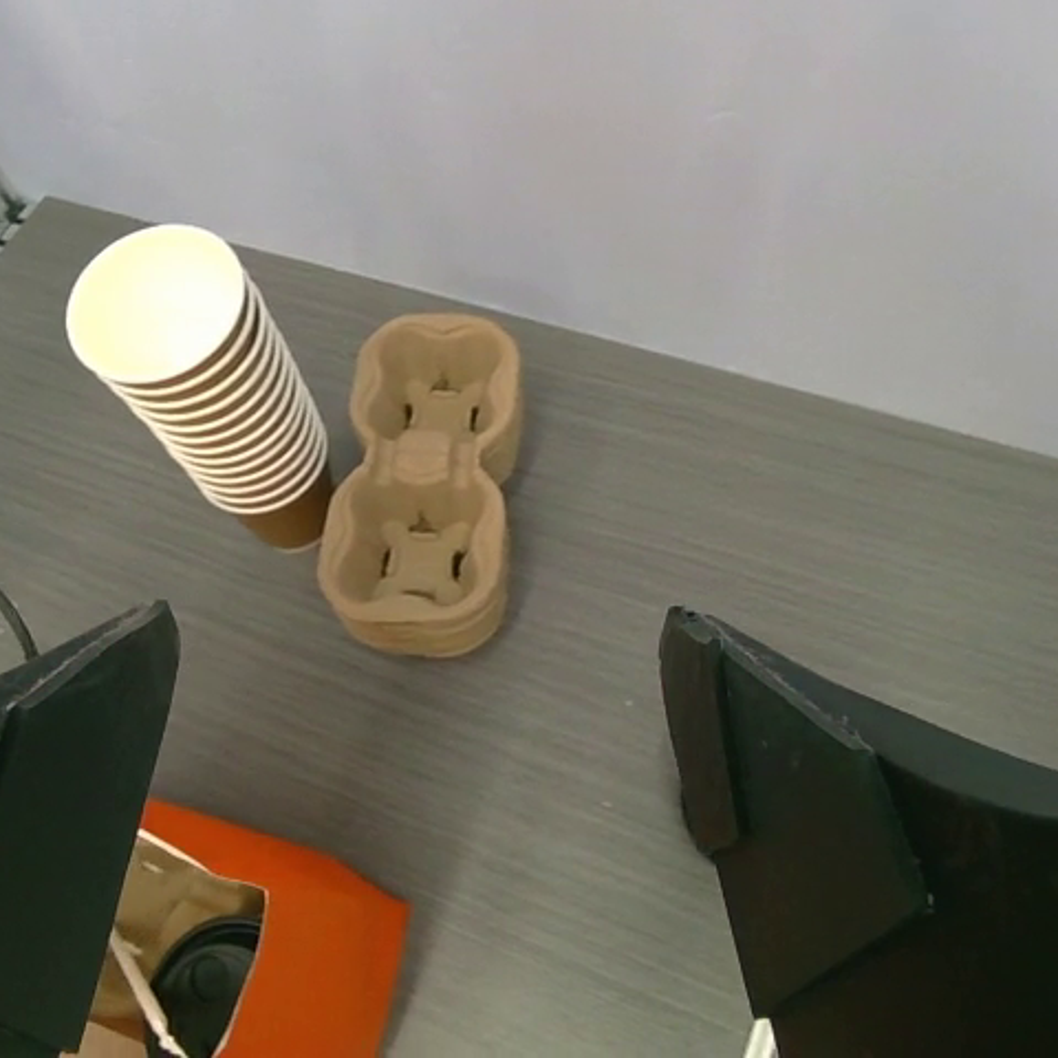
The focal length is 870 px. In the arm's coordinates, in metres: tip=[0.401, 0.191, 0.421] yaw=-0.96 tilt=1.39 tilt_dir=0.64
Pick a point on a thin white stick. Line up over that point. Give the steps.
Thin white stick: pixel (155, 1008)
Where the gripper would land: (524, 898)
Gap right in the picture ≈ -0.155 m
Gap up in the picture ≈ -0.059 m
Picture right, in the arm's axes = (cos(yaw), sin(yaw)) = (cos(-0.96), sin(-0.96)) = (0.574, -0.819)
Picture up, in the arm's axes = (-sin(yaw), cos(yaw)) = (0.819, 0.574)
Move = gap right · picture right + gap up · picture up = -0.155 · (0.574, -0.819) + (-0.059) · (0.819, 0.574) = (-0.137, 0.093) m
New position = tip + move = (0.401, 0.191) + (-0.137, 0.093) = (0.264, 0.284) m
Length of the move = √((-0.137)² + 0.093²) = 0.166 m
Lined up before moving (within 0.02 m)? 0.166 ≥ 0.02, so no
